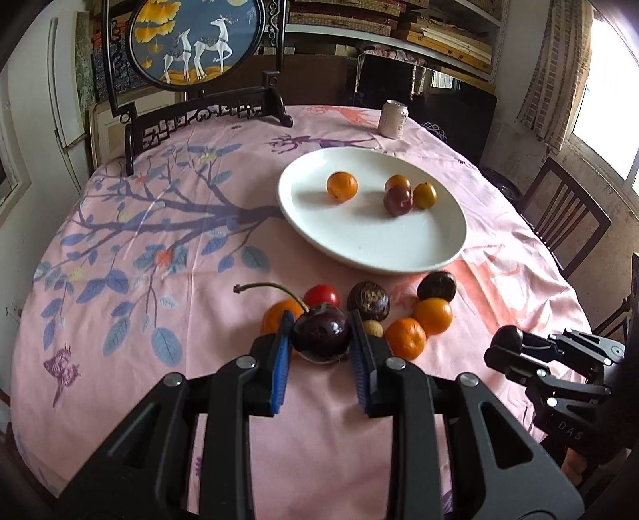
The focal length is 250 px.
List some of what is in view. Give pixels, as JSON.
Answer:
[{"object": "long curved stem", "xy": [277, 285]}]

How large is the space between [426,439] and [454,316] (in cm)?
22.5

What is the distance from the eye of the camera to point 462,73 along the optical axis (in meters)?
1.020

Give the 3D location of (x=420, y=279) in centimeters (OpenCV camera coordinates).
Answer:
(11.2, 2.9, 25.7)

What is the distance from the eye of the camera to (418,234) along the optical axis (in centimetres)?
30.0

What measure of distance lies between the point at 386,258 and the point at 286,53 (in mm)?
1229

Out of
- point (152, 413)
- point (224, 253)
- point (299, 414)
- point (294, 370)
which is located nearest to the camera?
point (152, 413)

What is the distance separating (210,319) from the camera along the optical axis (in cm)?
20.2

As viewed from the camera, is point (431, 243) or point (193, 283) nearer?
point (193, 283)

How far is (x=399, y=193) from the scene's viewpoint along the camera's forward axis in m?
0.294

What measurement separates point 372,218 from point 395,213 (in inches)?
1.21

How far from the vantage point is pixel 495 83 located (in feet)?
3.412

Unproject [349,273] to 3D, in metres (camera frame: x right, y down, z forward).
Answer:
(0.031, 0.020, 0.254)

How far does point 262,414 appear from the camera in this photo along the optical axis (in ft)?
0.199

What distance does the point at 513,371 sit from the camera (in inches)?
4.40

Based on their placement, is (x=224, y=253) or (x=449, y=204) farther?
(x=449, y=204)

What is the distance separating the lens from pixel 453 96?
1.039m

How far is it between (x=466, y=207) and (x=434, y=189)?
0.321 ft
